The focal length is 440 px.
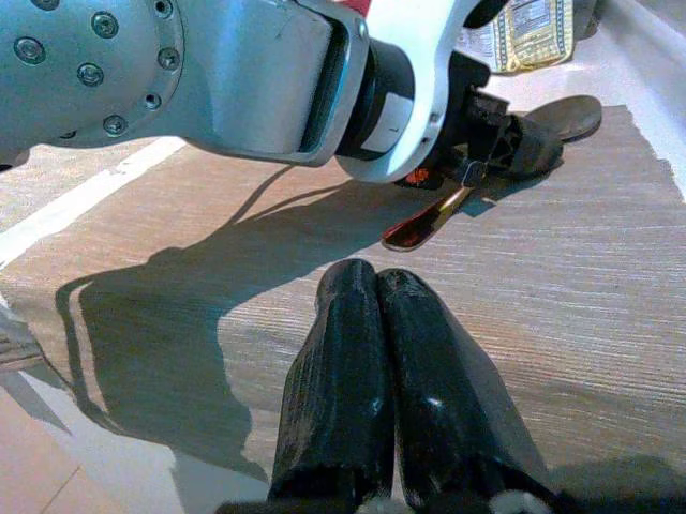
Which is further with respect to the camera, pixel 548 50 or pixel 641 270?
pixel 548 50

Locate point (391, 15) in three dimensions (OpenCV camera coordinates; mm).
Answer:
(19, -95, 173)

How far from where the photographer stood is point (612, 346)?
129 mm

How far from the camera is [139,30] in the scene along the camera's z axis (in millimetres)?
113

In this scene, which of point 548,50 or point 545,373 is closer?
point 545,373

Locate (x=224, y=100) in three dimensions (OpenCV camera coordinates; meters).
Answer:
(-0.037, -0.048, 0.135)

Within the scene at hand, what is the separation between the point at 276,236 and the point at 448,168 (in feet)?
0.29

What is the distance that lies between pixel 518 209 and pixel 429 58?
0.262 feet

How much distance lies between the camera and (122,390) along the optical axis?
23.2 centimetres

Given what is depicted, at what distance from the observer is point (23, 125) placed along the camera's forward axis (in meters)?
0.11

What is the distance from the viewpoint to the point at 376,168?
0.18 m

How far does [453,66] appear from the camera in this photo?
16.9cm

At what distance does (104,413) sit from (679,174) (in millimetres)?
326

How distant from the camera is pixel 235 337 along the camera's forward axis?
17.5cm

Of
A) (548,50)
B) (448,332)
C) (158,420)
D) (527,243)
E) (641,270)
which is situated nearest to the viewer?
(448,332)

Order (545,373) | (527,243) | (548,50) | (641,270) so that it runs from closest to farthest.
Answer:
(545,373), (641,270), (527,243), (548,50)

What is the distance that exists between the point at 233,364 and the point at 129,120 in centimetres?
10.7

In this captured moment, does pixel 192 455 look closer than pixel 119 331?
No

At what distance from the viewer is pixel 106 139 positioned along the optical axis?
12.6 cm

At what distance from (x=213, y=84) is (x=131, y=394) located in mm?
178

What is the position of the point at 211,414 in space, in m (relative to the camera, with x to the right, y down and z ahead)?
(-0.067, 0.082, 0.218)

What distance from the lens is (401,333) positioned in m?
0.07

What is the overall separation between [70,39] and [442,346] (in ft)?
0.38
